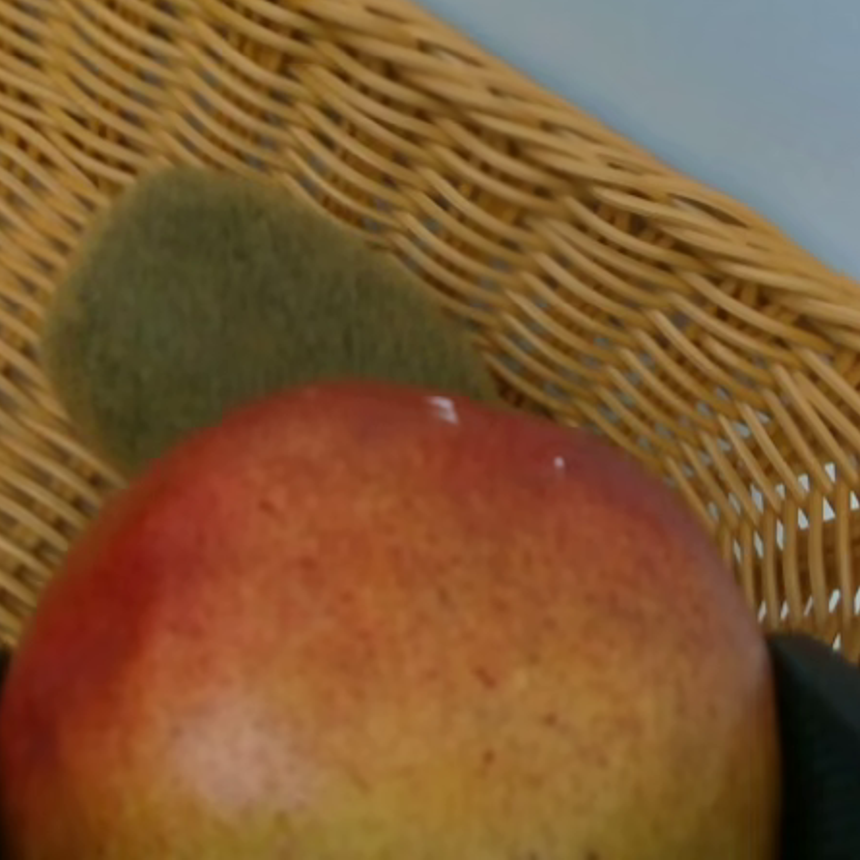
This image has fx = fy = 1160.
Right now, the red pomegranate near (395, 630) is 3.4 cm from the gripper tips.
